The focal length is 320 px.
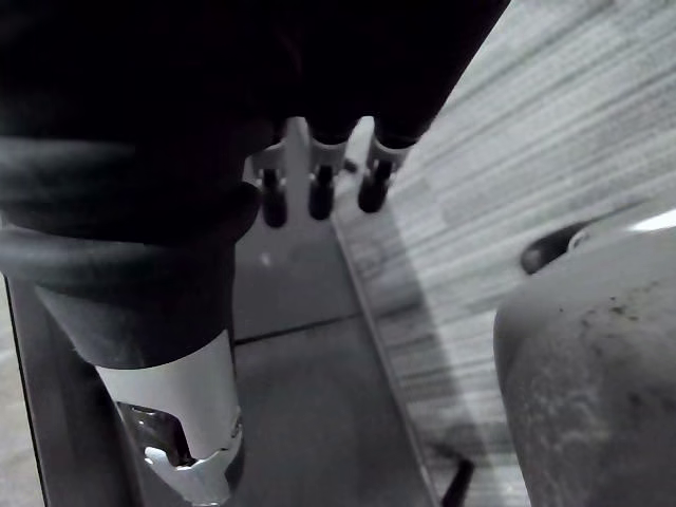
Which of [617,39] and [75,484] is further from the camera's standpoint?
[617,39]

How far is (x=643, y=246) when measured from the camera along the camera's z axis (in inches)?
6.15

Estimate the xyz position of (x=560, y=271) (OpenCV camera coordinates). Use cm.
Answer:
(12.6, 0.5, 17.3)

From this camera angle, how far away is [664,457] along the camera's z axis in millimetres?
94

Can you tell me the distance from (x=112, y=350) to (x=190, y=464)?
3.6 cm

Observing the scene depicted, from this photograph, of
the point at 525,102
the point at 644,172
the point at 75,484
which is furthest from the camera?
the point at 525,102

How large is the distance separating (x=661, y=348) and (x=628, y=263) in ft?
0.189

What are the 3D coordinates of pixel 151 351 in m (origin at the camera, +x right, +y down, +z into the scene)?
(-0.037, 0.018, 0.066)

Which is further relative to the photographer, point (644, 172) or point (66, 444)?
point (644, 172)

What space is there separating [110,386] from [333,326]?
34.5 cm

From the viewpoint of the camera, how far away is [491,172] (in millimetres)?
565

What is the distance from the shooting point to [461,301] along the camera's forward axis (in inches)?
23.80

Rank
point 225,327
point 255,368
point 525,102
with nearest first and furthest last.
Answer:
point 225,327, point 255,368, point 525,102

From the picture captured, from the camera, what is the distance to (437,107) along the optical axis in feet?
0.287

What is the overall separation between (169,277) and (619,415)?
5.74 inches

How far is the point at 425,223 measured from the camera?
64.4 centimetres

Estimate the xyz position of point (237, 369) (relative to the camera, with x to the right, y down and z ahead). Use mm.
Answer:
(-82, 94, 280)

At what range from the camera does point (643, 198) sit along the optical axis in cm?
44.4

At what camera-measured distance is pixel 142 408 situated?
2.72 inches

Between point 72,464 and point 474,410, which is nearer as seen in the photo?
point 72,464

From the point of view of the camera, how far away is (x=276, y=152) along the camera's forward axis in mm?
115

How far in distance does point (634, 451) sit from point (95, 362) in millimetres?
157
